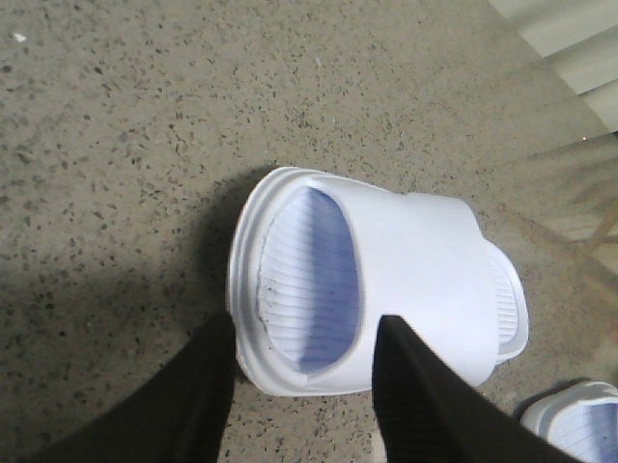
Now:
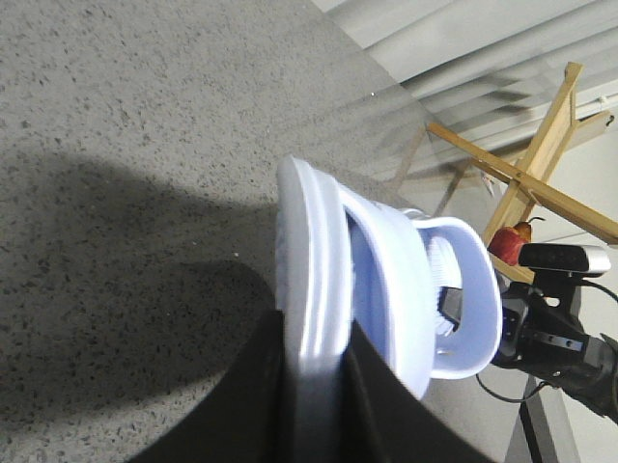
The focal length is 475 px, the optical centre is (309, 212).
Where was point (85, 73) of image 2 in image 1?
[368, 90]
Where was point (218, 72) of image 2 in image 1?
[453, 100]
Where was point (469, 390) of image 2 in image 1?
out of view
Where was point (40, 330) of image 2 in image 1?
hidden
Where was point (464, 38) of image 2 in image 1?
out of view
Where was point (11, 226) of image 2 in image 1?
hidden
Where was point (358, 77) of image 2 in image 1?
[571, 120]
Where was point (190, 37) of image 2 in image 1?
[435, 69]
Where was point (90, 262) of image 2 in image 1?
hidden
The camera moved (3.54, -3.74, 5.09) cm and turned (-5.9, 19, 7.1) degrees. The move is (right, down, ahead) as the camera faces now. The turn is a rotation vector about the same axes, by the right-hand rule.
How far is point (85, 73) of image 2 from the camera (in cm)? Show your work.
Match in image 1: (368, 90)
Lens distortion: small
Corrected for the turn = (368, 90) rotated by (5.9, -19, -7.1) degrees = (188, 36)
Shift in x = 188 − 85 = 103 px
Pixels from centre = 188 − 309 = -121 px
Depth = (focal length × move right − pixels from centre × move ahead) ÷ shift = (475 × 3.54 − (-121) × 5.09) ÷ 103 = (1681.5 − (-615.89)) ÷ 103 = 2297.39 ÷ 103 = 22.3 cm
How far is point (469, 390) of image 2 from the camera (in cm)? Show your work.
Match in image 1: out of view, so can't triangulate
Depth by eye ≈ 72.5 cm
